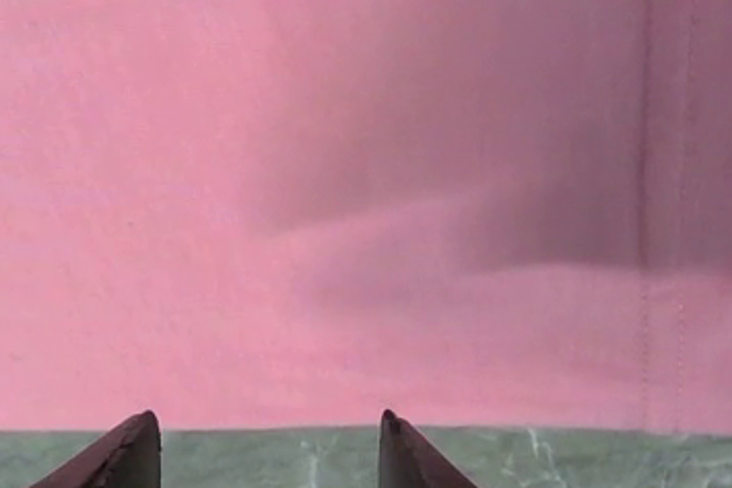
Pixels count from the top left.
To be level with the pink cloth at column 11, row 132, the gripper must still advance 6 centimetres.
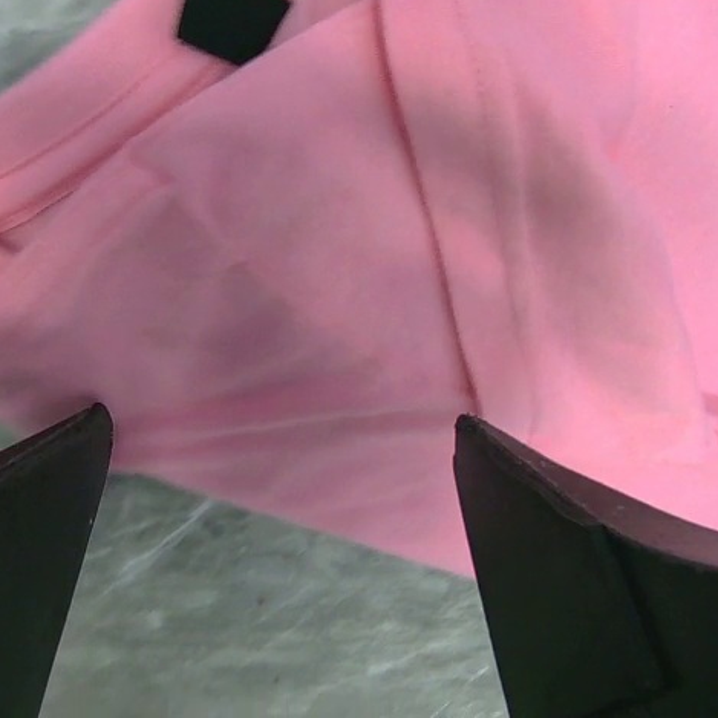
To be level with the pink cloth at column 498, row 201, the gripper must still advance 5 centimetres.
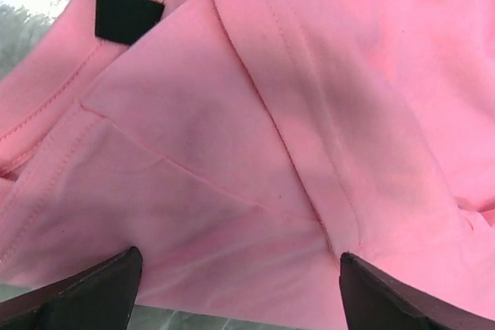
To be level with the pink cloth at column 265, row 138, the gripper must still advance 4 centimetres.
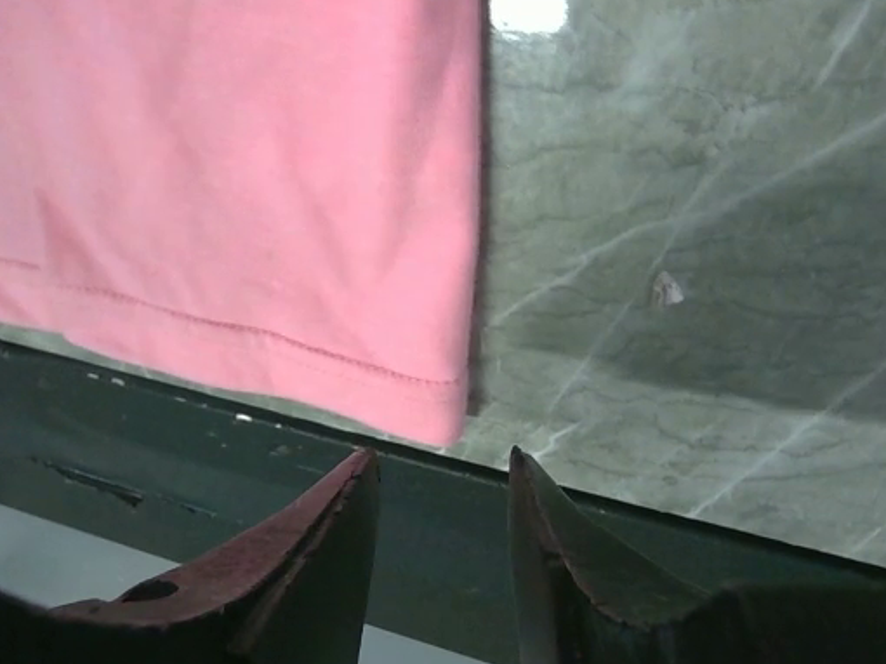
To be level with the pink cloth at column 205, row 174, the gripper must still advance 7 centimetres.
